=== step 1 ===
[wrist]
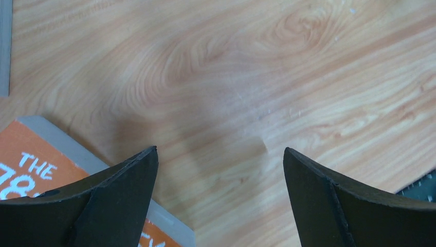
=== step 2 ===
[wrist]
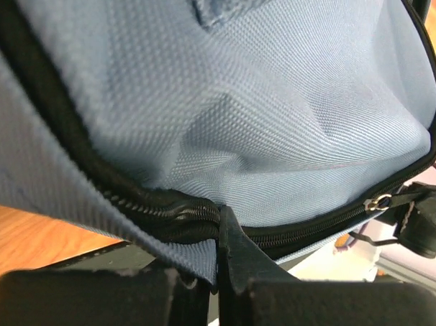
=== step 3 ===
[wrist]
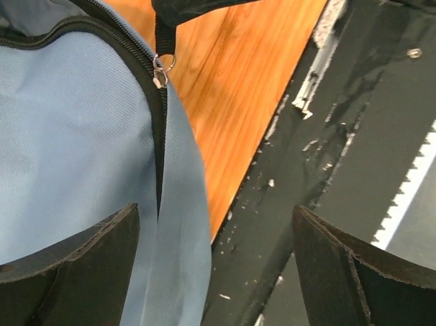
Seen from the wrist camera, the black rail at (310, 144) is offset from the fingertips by 7.6 cm right.
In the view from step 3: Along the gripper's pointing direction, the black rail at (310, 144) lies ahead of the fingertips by 9.8 cm.
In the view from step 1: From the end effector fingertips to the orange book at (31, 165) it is 10.6 cm.
